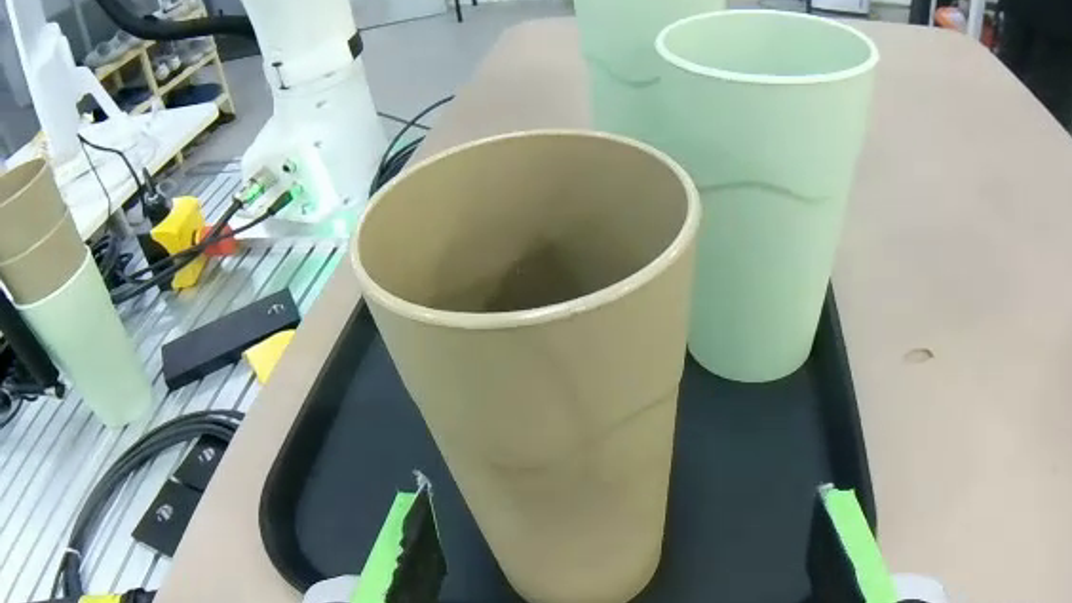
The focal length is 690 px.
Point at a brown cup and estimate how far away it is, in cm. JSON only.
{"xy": [521, 261], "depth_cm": 22.0}
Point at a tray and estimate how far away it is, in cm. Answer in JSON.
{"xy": [757, 446], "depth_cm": 29.8}
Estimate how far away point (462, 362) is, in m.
0.14
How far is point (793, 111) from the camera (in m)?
0.22
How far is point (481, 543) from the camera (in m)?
0.27
